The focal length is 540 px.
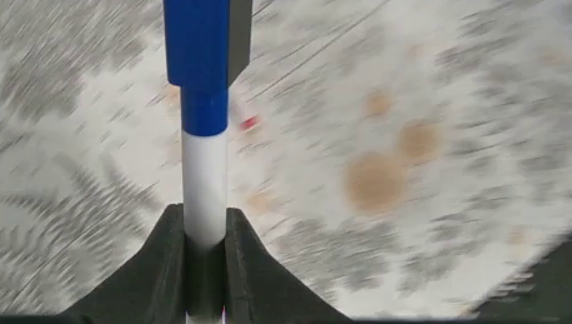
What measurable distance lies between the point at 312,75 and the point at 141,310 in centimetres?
29.2

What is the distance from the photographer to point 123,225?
1.048 feet

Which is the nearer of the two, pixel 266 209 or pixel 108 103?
pixel 108 103

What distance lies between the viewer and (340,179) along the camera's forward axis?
1.179ft

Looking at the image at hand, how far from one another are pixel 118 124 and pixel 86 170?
0.03m

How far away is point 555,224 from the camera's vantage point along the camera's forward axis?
1.321ft

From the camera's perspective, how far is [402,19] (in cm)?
37.6

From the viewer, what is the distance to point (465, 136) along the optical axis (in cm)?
38.6

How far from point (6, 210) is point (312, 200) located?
0.621ft

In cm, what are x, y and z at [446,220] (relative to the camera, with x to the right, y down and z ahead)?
(10.6, 3.9, 37.9)

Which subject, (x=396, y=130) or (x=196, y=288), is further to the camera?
(x=396, y=130)

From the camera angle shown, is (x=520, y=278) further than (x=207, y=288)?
Yes

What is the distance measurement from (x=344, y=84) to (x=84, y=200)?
18.3 cm

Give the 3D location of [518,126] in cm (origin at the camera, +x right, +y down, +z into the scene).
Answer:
(16.1, -2.5, 39.7)

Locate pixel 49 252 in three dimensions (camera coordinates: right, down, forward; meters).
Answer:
(-0.142, 0.054, 0.307)

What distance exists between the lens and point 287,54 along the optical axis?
0.35 metres

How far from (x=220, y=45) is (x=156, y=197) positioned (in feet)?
0.83

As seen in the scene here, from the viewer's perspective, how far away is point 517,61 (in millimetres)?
399

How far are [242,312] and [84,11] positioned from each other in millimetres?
288

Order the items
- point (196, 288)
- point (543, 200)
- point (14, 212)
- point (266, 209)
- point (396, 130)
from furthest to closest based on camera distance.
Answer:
point (543, 200), point (396, 130), point (266, 209), point (14, 212), point (196, 288)

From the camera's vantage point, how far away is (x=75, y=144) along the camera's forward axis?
1.027ft

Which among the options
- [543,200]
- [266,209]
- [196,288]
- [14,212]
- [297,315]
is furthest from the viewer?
[543,200]

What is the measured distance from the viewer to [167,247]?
0.11m
